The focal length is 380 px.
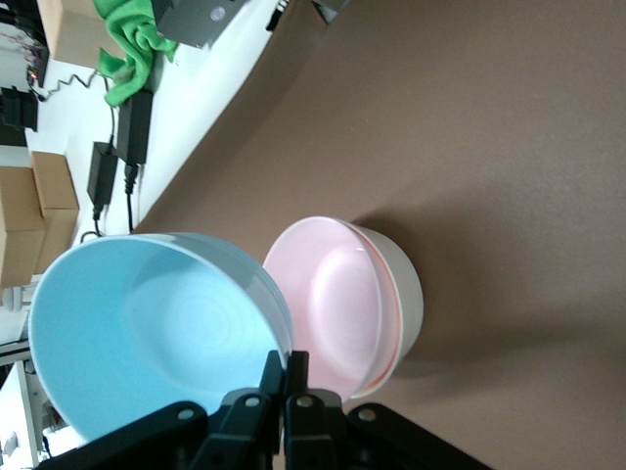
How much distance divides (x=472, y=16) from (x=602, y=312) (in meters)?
0.18

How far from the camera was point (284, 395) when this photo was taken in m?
0.13

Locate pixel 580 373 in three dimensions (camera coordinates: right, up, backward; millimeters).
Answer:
(134, -69, -190)

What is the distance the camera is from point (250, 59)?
37.9cm

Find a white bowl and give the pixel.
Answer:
(406, 295)

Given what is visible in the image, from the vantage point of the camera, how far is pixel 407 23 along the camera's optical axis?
0.818 ft

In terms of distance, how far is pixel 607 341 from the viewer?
0.18 meters

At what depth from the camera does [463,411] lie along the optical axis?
9.26 inches

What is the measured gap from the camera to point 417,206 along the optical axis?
0.825 feet

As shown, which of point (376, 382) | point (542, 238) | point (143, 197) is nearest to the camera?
point (542, 238)

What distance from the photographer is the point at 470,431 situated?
23.1 centimetres

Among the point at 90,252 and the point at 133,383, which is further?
the point at 133,383

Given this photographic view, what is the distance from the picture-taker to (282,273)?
28.0cm

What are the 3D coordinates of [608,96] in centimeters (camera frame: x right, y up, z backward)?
(13.8, 6.6, -17.7)

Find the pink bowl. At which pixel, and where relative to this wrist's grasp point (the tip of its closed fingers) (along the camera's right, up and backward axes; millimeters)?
(337,309), offset (28, 5, -122)

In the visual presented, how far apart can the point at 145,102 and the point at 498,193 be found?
0.52 metres

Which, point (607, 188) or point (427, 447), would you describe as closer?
point (427, 447)

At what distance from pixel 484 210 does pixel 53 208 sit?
37.39 inches

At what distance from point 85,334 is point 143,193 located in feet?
1.52
